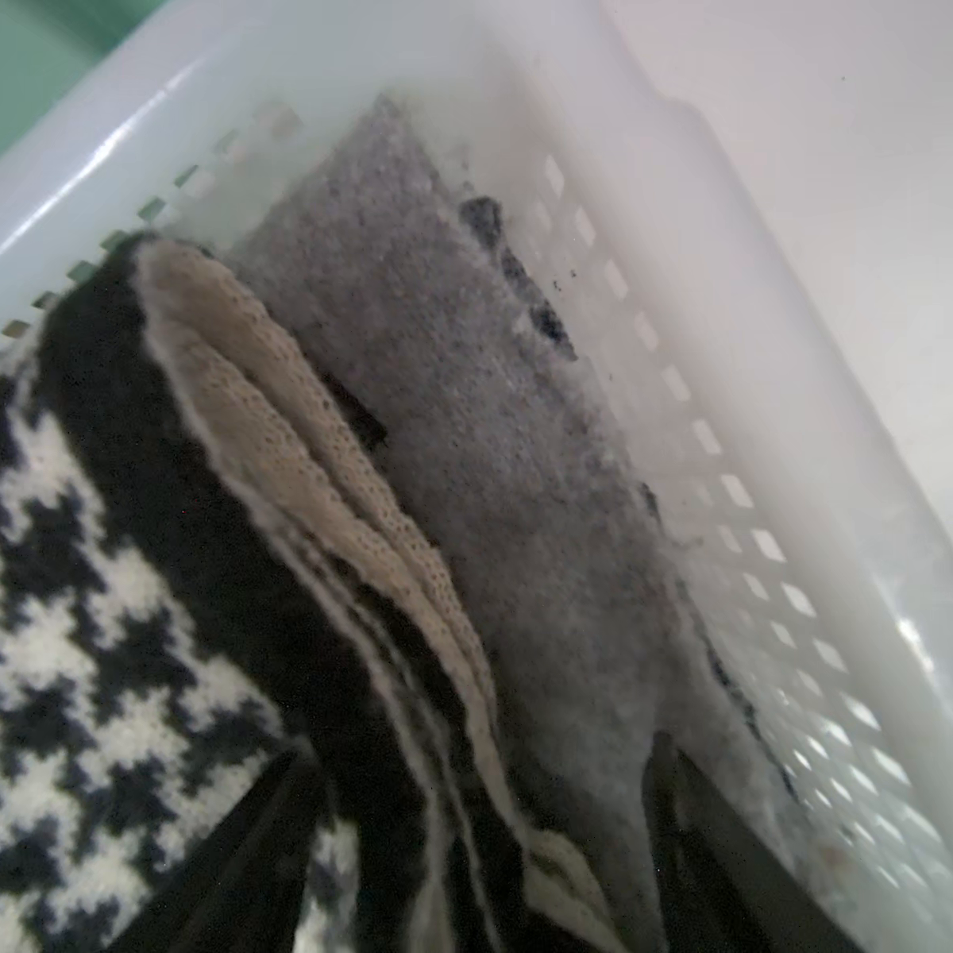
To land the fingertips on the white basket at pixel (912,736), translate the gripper 63 millimetres right, 21 millimetres up and 8 millimetres back.
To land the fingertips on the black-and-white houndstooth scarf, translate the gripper 87 millimetres left, 9 millimetres up and 12 millimetres forward.
